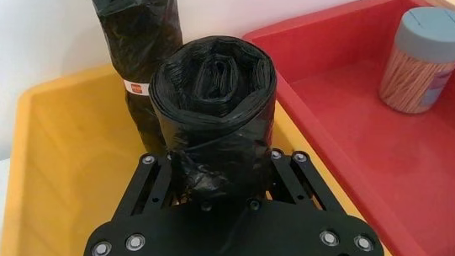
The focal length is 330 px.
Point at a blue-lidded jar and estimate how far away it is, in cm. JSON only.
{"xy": [423, 58], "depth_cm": 25.6}
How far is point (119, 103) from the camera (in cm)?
29.0
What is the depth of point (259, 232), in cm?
10.6
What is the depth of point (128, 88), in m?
0.22
